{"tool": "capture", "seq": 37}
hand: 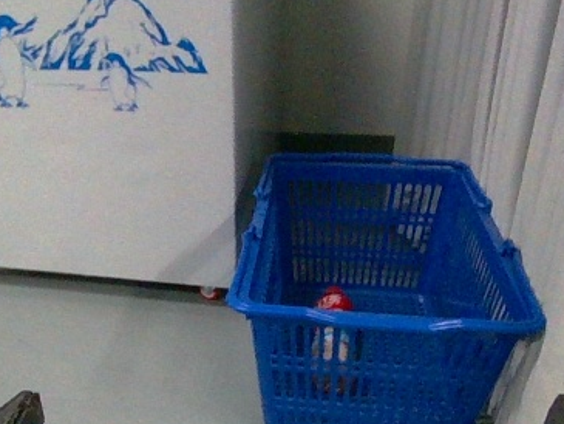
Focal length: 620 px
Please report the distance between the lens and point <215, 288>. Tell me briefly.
Roughly 98.7 centimetres.
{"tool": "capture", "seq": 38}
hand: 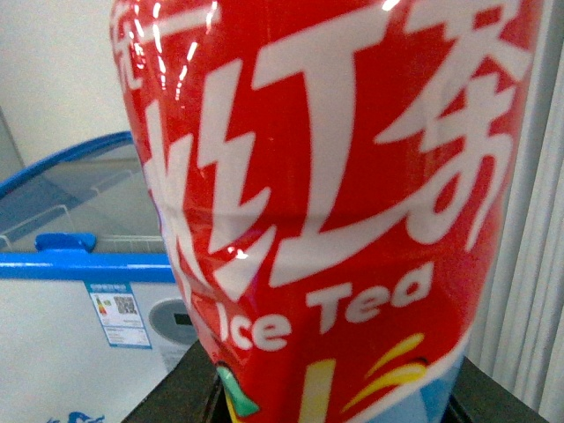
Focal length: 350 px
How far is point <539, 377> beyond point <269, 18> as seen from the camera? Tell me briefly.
Around 43.3 centimetres, I think.
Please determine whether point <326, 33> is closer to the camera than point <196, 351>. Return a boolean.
True
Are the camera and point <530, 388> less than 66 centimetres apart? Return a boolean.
True
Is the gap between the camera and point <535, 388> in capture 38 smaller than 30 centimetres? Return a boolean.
False
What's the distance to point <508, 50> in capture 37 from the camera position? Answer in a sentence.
That's 76.5 centimetres.
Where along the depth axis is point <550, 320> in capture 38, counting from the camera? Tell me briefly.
Approximately 45.4 centimetres.
